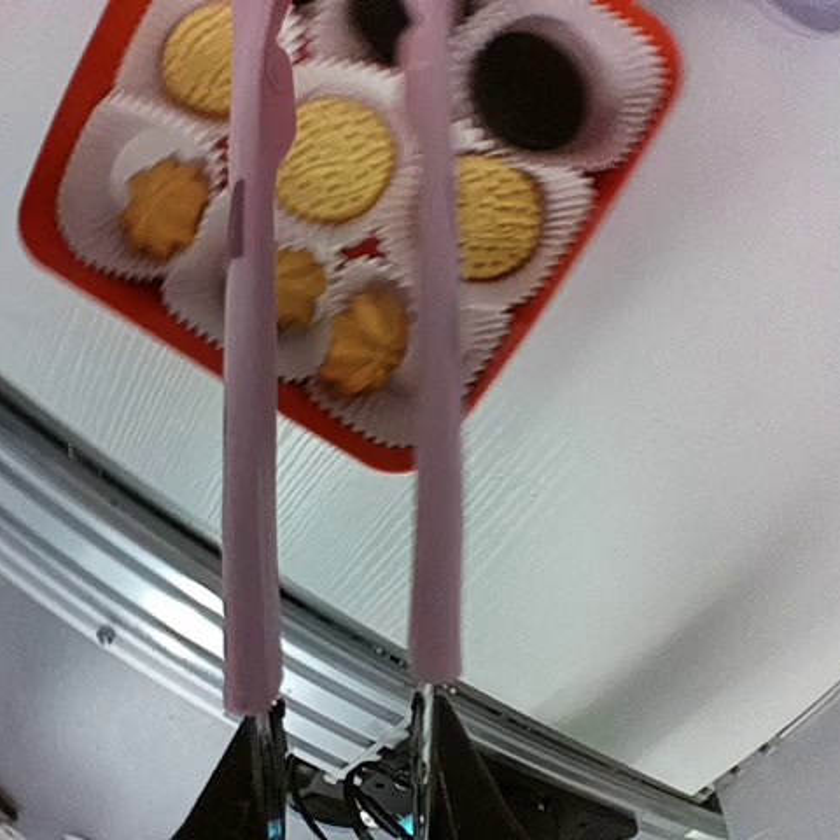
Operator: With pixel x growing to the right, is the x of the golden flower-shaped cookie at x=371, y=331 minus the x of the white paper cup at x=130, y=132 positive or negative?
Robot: positive
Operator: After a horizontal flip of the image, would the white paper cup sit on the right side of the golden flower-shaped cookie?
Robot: yes
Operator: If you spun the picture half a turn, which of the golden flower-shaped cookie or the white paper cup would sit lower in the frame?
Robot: the white paper cup
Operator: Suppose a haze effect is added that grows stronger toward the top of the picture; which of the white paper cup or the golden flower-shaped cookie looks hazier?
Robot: the white paper cup
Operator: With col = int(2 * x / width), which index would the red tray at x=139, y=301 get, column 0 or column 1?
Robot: column 0
